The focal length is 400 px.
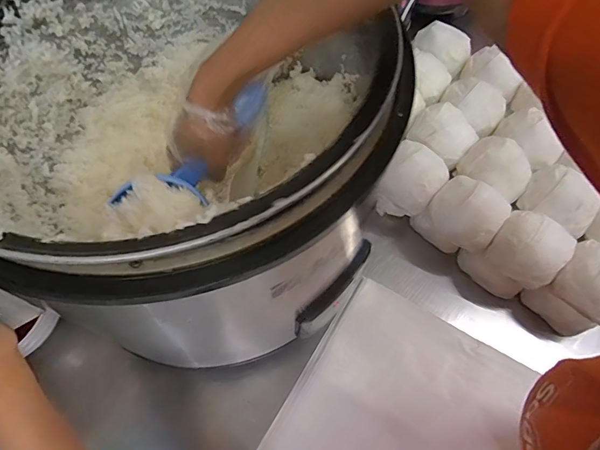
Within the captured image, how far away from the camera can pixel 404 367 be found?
472 mm

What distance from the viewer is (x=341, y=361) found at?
0.468 m

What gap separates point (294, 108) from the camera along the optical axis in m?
0.409

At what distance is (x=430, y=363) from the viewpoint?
476mm

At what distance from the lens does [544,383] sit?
27.0cm

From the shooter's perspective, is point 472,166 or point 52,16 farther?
point 472,166

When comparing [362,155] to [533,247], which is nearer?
[362,155]

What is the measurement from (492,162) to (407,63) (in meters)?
0.262

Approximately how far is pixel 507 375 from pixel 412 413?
126 millimetres

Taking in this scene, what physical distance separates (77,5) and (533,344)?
635mm

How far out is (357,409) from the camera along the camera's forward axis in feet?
1.469

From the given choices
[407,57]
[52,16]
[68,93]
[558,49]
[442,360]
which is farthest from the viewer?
[442,360]

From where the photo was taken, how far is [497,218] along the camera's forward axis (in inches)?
18.52

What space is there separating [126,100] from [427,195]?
1.274 ft

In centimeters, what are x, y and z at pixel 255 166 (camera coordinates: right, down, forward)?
(-4.8, -6.2, 42.3)

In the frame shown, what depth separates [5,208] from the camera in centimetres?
33.0

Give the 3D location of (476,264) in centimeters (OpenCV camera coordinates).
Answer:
(22.2, 5.0, 50.0)

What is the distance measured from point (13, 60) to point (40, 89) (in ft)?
0.121

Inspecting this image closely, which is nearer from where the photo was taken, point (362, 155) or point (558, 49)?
point (558, 49)

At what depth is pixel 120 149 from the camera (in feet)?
1.569

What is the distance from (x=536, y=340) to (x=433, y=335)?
13.2cm

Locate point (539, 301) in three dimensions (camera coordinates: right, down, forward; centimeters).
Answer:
(29.2, 9.3, 48.6)

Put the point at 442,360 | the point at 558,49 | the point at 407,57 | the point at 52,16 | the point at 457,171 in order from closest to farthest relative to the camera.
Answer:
the point at 558,49, the point at 407,57, the point at 52,16, the point at 442,360, the point at 457,171
